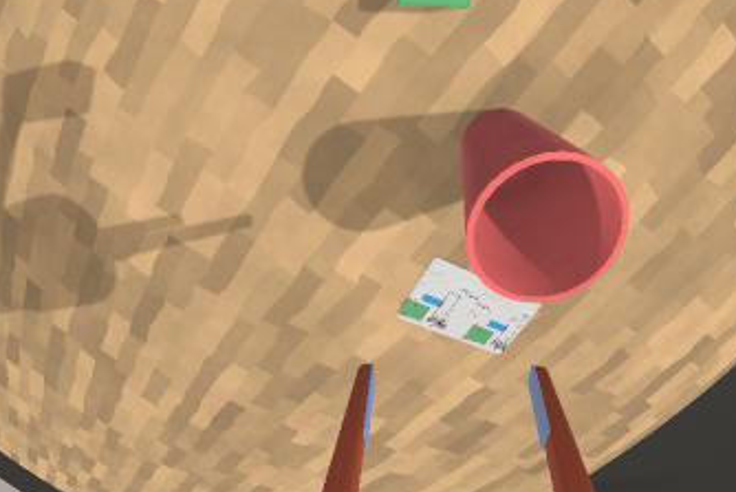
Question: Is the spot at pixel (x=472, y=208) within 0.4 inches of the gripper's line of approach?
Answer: No.

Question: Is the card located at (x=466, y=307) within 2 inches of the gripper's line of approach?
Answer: No.

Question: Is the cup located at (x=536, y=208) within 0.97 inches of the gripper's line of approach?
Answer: No.

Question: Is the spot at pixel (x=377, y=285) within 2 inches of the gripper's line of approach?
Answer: No.

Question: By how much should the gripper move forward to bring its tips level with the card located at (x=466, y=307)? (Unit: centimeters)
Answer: Around 15.7 centimeters to go.

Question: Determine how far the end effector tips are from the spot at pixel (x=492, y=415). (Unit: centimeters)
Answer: 27.7 centimeters in a straight line.

